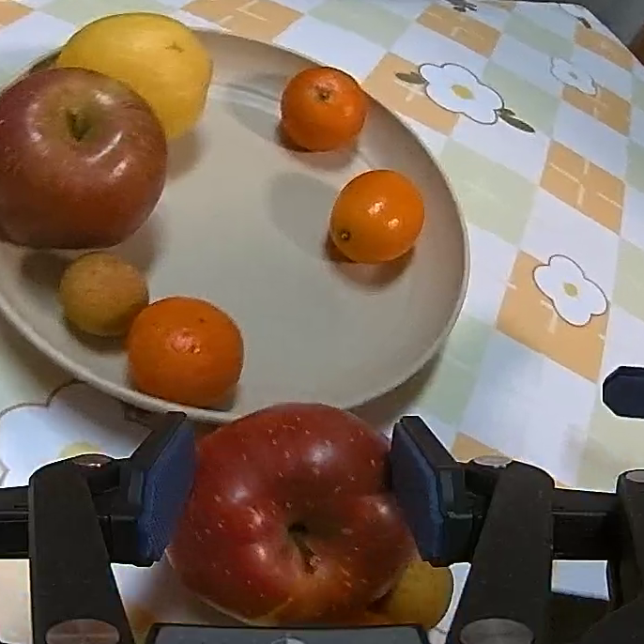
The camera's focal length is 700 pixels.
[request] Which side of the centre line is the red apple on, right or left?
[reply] Left.
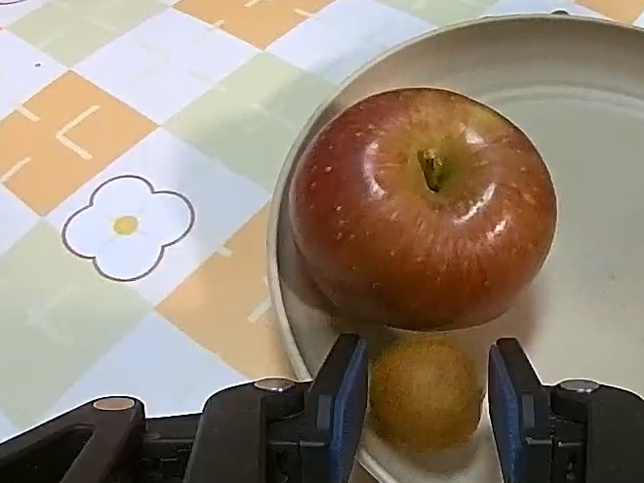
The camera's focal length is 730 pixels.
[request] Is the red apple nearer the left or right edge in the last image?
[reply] Right.
